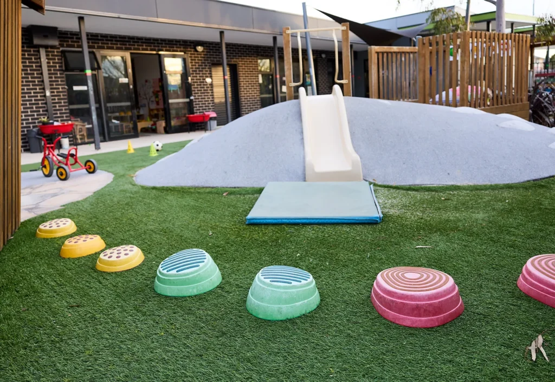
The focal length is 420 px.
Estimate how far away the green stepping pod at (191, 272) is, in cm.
231.1
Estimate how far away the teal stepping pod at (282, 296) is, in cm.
202.5
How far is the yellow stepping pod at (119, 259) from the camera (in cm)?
269.1
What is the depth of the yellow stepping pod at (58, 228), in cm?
340.4
